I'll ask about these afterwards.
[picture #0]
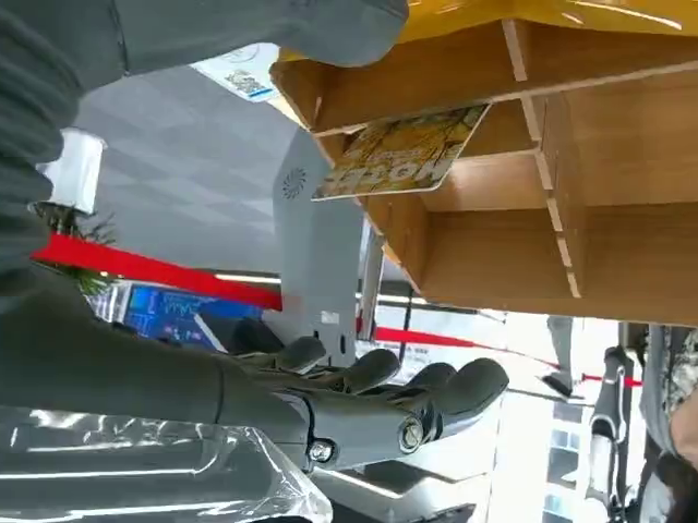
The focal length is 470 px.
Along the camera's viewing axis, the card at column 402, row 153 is 17.2 cm out.
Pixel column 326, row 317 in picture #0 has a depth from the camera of 124.7 cm.
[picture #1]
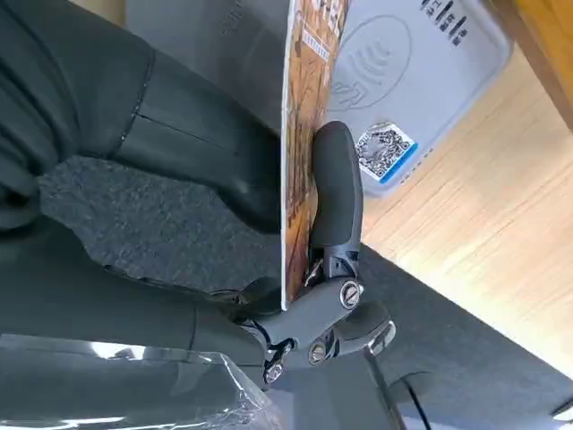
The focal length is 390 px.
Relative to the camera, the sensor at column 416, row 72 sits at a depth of 14.3 cm.
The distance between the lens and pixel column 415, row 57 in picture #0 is 19.3 cm.
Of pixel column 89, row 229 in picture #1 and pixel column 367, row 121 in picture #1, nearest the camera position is pixel column 367, row 121 in picture #1.
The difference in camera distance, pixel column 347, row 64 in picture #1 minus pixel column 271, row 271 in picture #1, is -117.8 cm.
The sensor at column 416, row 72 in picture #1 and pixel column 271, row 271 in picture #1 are 120.2 cm apart.
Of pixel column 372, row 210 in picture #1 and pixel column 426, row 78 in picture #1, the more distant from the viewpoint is pixel column 372, row 210 in picture #1.
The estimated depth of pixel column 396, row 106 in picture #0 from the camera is 19.0 cm.
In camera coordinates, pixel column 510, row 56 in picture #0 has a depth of 16.5 cm.
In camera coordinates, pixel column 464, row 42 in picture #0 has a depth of 18.1 cm.
